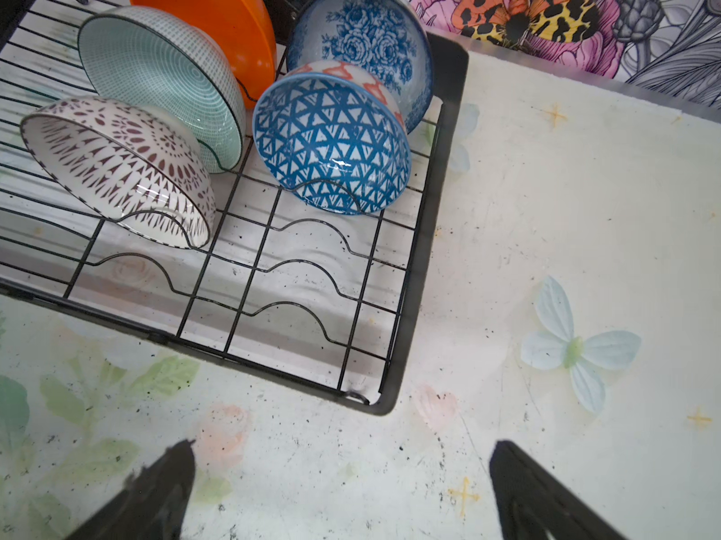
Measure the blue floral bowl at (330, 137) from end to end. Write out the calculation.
Physical size ≈ 11.3 cm
Opposite edges: (291, 72), (380, 209)
Size in the image = sqrt((380 - 291)^2 + (209 - 72)^2) = 163 px
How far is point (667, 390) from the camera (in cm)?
27.5
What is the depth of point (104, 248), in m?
0.26
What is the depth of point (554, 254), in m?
0.29
